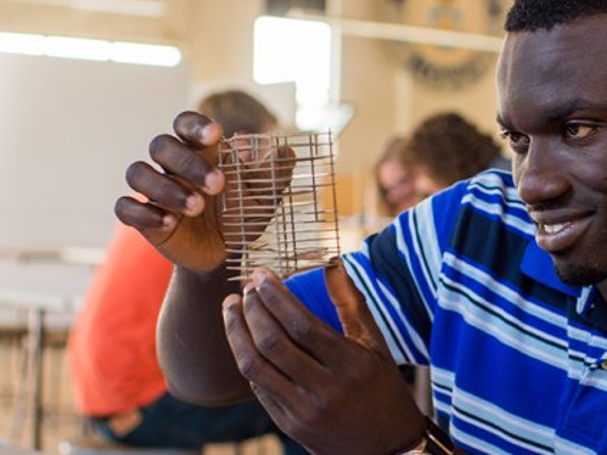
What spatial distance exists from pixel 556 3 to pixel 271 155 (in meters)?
0.39

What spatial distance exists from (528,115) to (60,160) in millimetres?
6047

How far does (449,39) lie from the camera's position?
9719mm

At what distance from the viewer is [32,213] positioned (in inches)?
294

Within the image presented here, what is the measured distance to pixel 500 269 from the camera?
1758 millimetres

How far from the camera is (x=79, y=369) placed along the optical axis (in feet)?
12.5

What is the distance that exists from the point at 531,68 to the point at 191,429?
7.63ft

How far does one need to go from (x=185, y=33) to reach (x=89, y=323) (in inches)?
318

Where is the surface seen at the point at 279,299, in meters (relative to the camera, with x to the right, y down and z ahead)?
(-0.02, 0.07, 1.39)

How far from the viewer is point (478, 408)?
5.74 ft

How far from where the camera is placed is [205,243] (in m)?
1.70

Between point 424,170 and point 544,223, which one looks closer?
point 544,223

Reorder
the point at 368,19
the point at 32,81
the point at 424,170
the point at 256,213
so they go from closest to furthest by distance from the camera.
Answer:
the point at 256,213 → the point at 424,170 → the point at 32,81 → the point at 368,19

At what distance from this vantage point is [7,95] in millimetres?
7335

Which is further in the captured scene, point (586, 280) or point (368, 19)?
point (368, 19)

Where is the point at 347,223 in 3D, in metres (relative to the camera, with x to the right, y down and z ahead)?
(0.21, -0.02, 7.31)

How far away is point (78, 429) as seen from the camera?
695 centimetres

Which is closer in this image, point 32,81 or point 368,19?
point 32,81

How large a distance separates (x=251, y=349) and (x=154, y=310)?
2.36 meters

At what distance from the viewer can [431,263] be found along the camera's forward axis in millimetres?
1841

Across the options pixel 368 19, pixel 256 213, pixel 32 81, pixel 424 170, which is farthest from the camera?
pixel 368 19

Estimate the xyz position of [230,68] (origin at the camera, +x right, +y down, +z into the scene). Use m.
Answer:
(-0.55, -1.21, 11.83)

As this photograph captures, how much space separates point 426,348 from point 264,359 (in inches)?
20.1
